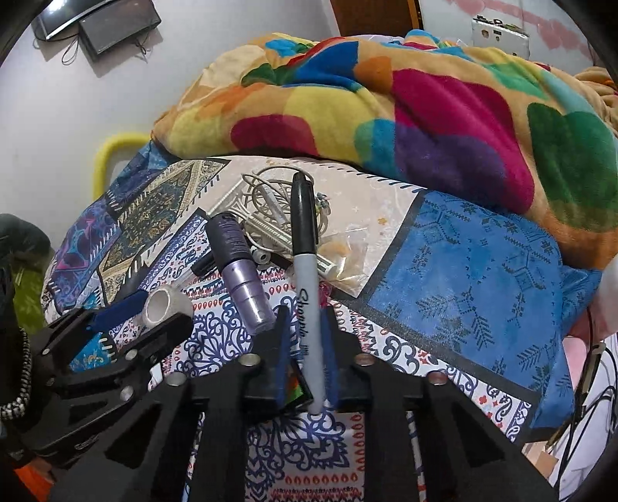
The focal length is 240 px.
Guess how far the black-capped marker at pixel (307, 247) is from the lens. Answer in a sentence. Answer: Judging by eye, the black-capped marker at pixel (307, 247) is 4.8 inches from the camera.
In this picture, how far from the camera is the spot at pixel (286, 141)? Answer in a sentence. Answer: Seen from the camera, the spot at pixel (286, 141) lies at a depth of 10.9 inches.
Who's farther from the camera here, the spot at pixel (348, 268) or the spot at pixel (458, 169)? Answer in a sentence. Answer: Of the spot at pixel (348, 268) and the spot at pixel (458, 169), the more distant from the viewpoint is the spot at pixel (458, 169).
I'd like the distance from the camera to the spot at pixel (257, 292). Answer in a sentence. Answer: The spot at pixel (257, 292) lies at roughly 5.5 inches from the camera.
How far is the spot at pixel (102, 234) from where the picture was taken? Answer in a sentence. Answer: The z-distance from the camera to the spot at pixel (102, 234) is 12.0 inches.
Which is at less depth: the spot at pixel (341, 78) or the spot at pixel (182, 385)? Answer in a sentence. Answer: Between the spot at pixel (341, 78) and the spot at pixel (182, 385), the lens is nearest to the spot at pixel (182, 385).
